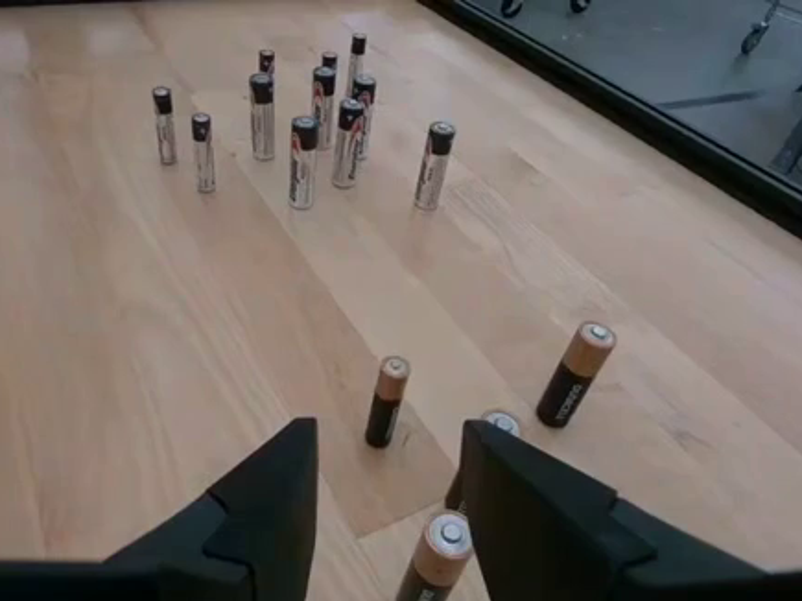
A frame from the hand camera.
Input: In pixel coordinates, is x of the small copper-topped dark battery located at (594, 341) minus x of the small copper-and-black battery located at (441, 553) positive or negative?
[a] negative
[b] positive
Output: b
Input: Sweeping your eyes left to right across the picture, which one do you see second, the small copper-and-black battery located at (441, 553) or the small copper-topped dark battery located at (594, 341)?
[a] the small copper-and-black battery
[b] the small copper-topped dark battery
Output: b
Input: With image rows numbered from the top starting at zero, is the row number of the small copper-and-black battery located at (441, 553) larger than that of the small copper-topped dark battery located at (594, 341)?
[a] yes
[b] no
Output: a
